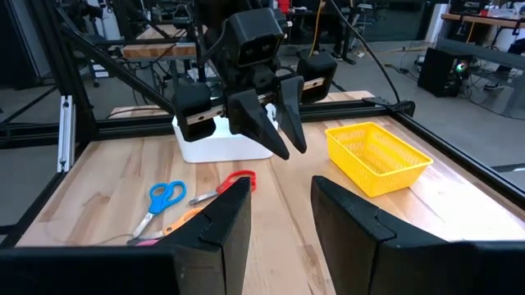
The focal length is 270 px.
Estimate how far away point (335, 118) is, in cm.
67.6
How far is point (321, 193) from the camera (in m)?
0.10
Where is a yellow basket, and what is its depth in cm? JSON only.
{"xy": [383, 164], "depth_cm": 49.5}
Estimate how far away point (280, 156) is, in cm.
26.3
